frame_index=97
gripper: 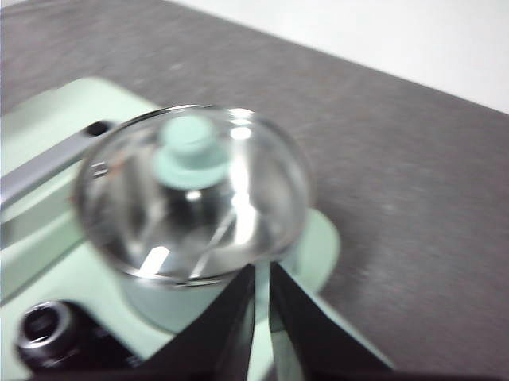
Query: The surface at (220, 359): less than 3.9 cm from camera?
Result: No
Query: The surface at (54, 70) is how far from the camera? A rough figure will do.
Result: About 58 cm
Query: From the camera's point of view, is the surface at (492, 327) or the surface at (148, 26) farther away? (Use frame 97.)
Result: The surface at (148, 26)
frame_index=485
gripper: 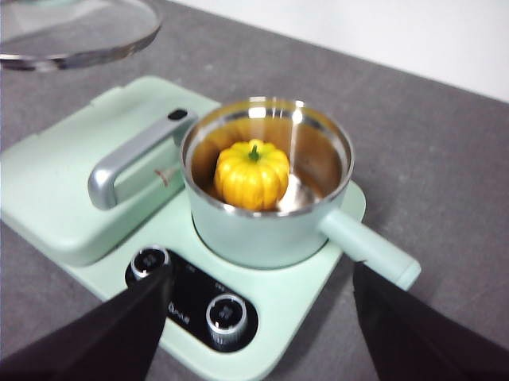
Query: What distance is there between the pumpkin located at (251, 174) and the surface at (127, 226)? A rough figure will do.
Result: About 13 cm
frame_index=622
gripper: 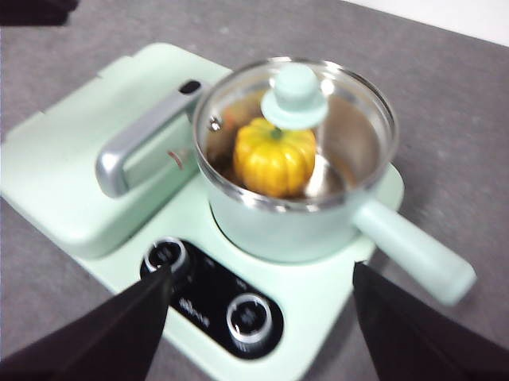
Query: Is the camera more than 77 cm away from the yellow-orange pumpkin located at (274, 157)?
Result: No
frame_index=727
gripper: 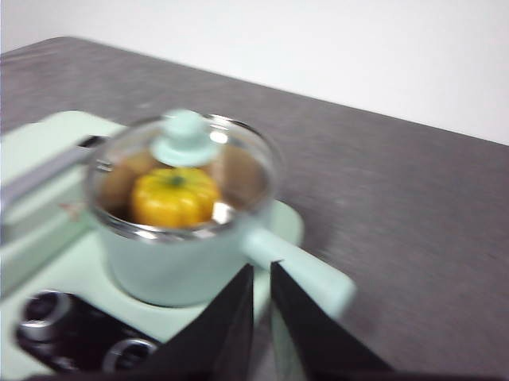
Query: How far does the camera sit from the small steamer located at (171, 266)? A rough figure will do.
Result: About 26 cm
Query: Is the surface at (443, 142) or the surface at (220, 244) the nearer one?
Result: The surface at (220, 244)
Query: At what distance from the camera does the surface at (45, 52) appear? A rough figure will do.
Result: About 84 cm
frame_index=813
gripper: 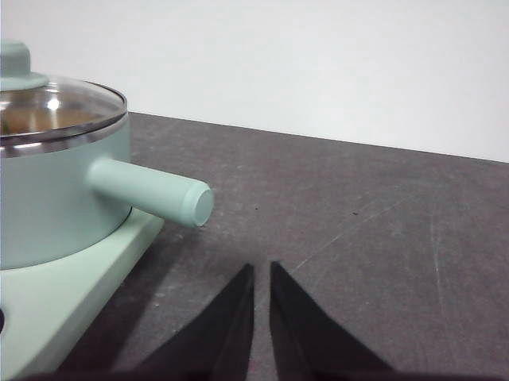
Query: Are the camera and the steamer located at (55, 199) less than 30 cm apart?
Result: Yes
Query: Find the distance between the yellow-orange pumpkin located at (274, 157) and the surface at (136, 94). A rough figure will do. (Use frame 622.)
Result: About 19 cm
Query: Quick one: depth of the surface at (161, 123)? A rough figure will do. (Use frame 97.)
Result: About 29 cm
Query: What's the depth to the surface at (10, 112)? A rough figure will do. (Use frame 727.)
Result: About 63 cm
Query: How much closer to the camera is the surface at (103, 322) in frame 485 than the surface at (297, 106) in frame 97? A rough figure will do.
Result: 46 cm
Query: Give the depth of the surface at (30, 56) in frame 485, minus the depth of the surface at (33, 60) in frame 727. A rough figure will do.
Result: -53 cm
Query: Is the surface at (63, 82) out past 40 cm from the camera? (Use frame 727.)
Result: Yes
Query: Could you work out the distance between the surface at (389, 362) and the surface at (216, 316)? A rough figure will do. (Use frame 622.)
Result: About 21 cm
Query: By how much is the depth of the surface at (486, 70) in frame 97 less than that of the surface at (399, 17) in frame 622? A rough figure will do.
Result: 11 cm
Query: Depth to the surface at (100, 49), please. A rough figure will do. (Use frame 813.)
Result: About 72 cm
